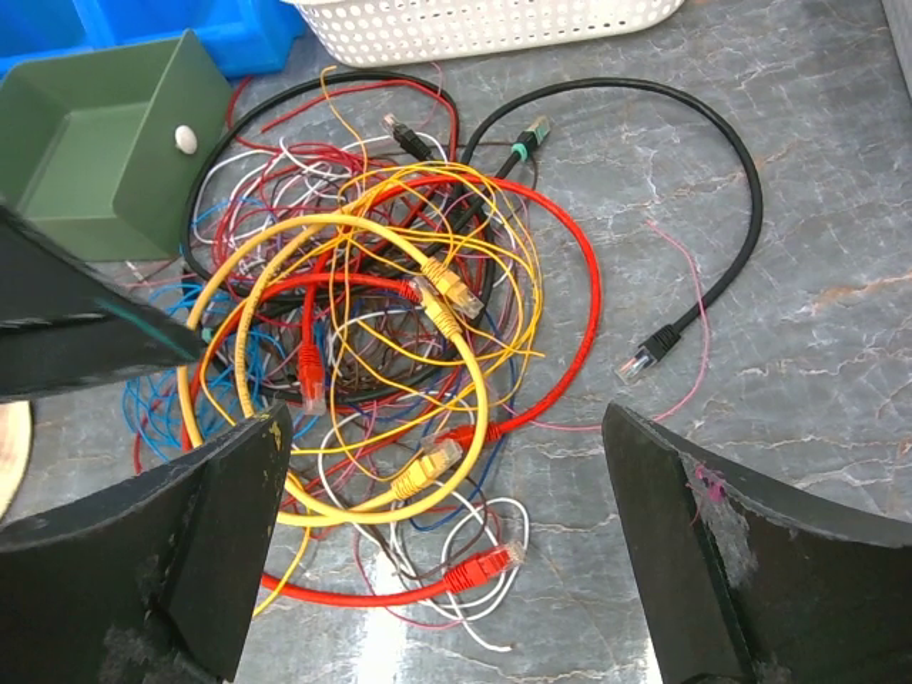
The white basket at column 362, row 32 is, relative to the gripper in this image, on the left.
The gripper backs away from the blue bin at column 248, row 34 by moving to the right.
